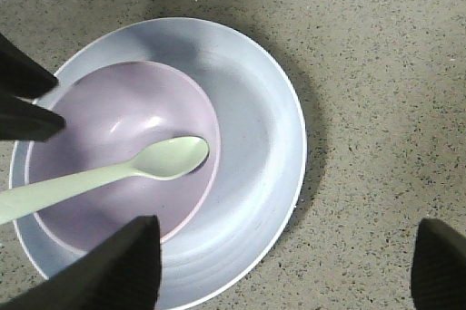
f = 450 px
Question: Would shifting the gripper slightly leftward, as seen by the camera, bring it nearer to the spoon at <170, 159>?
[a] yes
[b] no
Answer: [a] yes

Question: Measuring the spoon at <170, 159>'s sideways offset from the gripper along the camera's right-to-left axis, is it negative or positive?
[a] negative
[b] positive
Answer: [b] positive

